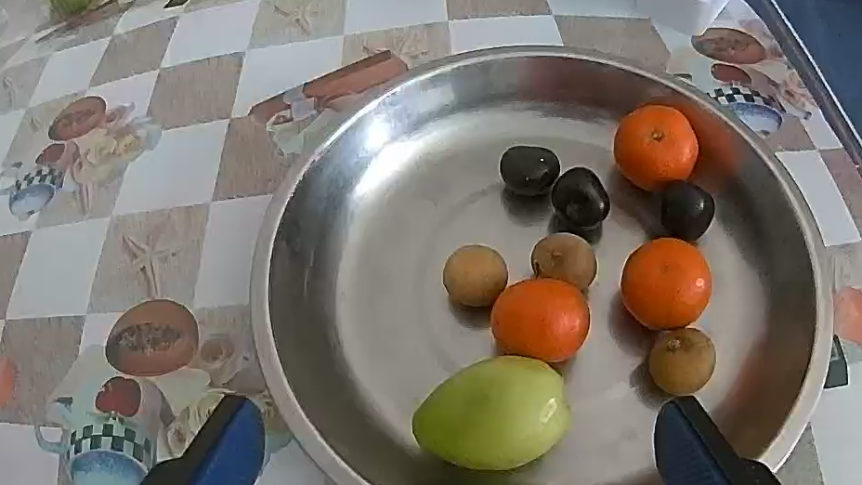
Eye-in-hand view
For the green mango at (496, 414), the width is 37 millimeters.
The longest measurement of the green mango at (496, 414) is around 53 millimeters.
